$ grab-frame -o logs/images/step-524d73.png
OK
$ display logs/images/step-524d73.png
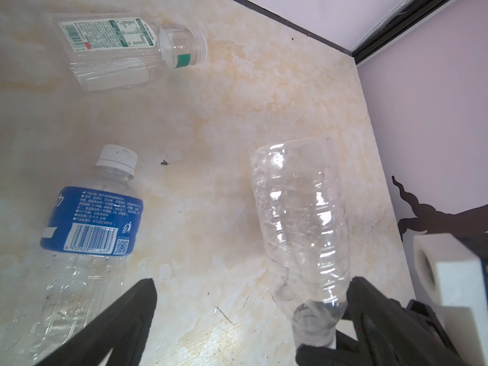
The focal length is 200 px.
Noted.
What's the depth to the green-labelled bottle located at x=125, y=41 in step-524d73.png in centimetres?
19.8 centimetres.
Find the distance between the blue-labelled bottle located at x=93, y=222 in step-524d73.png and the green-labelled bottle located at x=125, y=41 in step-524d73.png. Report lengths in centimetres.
16.1 centimetres.
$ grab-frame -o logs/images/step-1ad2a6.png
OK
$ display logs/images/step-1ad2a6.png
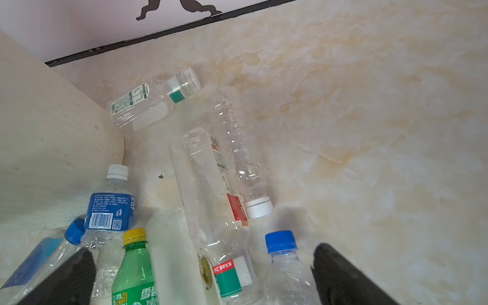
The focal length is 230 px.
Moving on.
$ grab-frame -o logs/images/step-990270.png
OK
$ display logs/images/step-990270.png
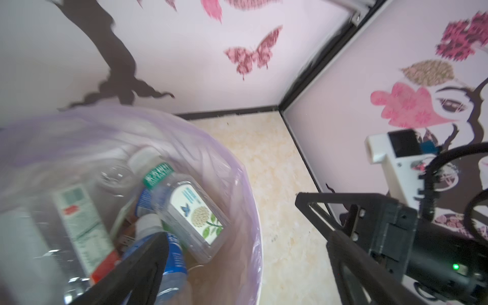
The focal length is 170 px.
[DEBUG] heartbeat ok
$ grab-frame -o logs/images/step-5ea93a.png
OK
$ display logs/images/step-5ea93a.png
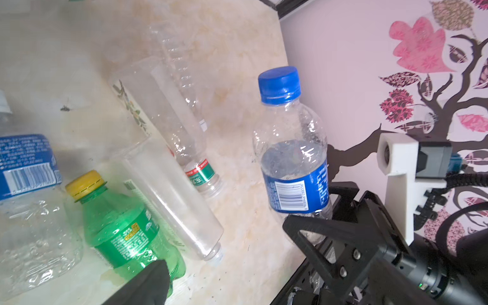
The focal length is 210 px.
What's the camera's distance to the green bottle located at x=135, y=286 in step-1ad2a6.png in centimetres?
25.4 centimetres.
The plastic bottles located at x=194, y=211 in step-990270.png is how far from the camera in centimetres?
21.6 centimetres.
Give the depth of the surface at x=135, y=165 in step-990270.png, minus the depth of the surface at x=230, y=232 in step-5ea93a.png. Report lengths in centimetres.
-18.4 centimetres.
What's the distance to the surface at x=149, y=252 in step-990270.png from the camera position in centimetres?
8.3 centimetres.
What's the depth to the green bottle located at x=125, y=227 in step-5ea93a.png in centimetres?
24.1 centimetres.
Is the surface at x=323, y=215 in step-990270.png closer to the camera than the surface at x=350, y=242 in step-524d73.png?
Yes.
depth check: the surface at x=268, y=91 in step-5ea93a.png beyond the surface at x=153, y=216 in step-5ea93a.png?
No.
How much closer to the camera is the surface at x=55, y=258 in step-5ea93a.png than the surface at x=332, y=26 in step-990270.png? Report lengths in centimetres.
33.5 centimetres.
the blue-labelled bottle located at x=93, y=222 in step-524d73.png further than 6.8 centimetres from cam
Yes.
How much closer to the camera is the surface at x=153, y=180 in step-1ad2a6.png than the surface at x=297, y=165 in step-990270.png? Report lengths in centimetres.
32.1 centimetres.
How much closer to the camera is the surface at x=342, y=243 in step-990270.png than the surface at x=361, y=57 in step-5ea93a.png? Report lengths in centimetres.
50.9 centimetres.
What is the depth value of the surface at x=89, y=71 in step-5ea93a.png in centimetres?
29.4 centimetres.
